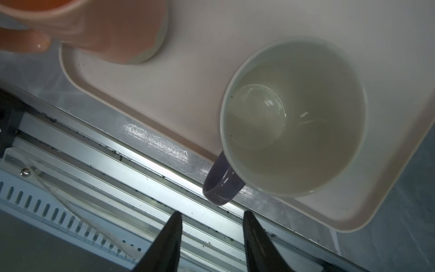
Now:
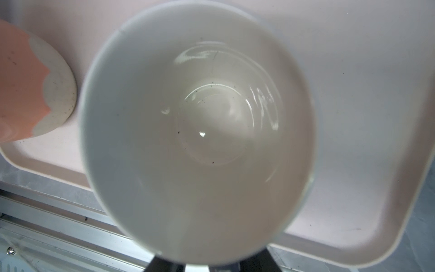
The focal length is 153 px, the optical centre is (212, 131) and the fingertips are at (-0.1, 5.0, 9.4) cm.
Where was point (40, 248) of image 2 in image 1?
[62, 176]
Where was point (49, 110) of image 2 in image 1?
[151, 46]
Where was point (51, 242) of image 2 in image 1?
[74, 173]
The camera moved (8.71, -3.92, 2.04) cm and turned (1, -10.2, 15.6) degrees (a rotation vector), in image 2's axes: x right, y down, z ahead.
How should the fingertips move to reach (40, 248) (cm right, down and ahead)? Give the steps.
Match in image 1: (62, 176)
Lens distortion: small
Without the rotation = (62, 176) rotated by (-1, 10.2, -15.6) degrees = (122, 203)
Shift in x = 122 - 40 = 82 px
Pixels from centre = 122 - 212 = -90 px
Depth = (focal length * move right - pixels from centre * move ahead) / shift = (153 * 8.71 - (-90) * 2.04) / 82 = (1332.63 - (-183.6)) / 82 = 1516.23 / 82 = 18.5 cm
Right of the camera ≈ -20.8 cm
Down from the camera ≈ 13.3 cm
Offset = (right, down, depth) - fingertips = (-20.8, 13.3, 18.5) - (-0.1, 5.0, 9.4) = (-20.7, 8.3, 9.1) cm
If I closed now, would that point be between the fingertips? no
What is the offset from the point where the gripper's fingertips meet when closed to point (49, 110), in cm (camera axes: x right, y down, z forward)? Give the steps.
Match in image 1: (151, 46)
Lens distortion: small
Without the rotation = (151, 46) rotated by (-1, 10.2, -15.6) degrees = (162, 69)
Shift in x = 162 - 49 = 113 px
Pixels from centre = 162 - 212 = -50 px
Depth = (focal length * move right - pixels from centre * move ahead) / shift = (153 * 8.71 - (-50) * 2.04) / 113 = (1332.63 - (-102)) / 113 = 1434.63 / 113 = 12.7 cm
Right of the camera ≈ -13.6 cm
Down from the camera ≈ -1.6 cm
Offset = (right, down, depth) - fingertips = (-13.6, -1.6, 12.7) - (-0.1, 5.0, 9.4) = (-13.5, -6.6, 3.3) cm
If I closed now, would that point be between the fingertips? no
